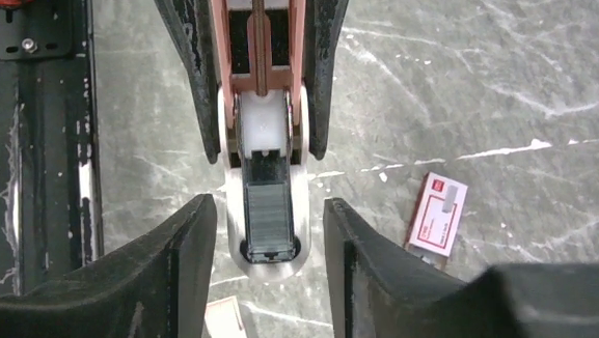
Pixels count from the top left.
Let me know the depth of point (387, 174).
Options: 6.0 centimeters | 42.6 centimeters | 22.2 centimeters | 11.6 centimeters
42.6 centimeters
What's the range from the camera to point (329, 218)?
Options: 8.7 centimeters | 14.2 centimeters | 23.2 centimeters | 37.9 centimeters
14.2 centimeters
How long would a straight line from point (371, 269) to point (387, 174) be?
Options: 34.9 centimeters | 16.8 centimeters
34.9 centimeters
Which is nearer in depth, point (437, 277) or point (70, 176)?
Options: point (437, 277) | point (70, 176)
point (437, 277)
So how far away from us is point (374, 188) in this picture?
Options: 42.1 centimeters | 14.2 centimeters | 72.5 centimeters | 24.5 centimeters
42.1 centimeters
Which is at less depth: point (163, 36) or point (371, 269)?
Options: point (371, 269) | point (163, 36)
point (371, 269)
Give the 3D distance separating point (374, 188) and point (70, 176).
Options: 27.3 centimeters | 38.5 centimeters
27.3 centimeters
